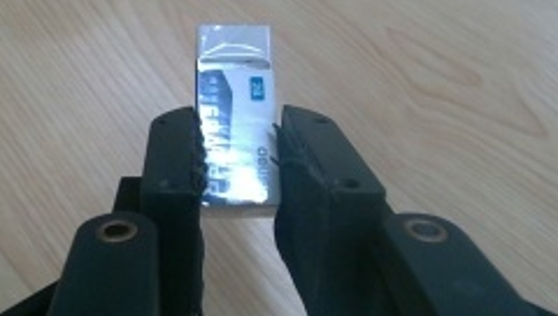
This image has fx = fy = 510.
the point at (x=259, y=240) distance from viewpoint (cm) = 15.5
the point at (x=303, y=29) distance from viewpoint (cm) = 18.8
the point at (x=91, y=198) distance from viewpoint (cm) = 15.4
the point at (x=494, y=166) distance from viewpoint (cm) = 17.3
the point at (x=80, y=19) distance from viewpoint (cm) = 18.1
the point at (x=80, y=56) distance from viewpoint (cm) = 17.4
